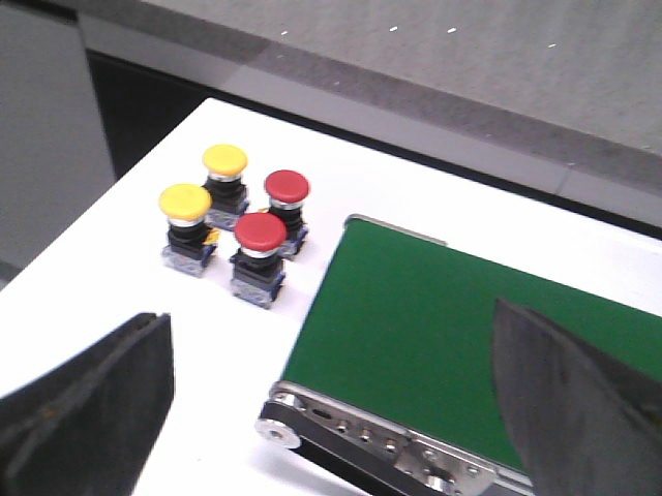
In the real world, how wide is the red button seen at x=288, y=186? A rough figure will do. 4 cm
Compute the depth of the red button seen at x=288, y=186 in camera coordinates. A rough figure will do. 41 cm
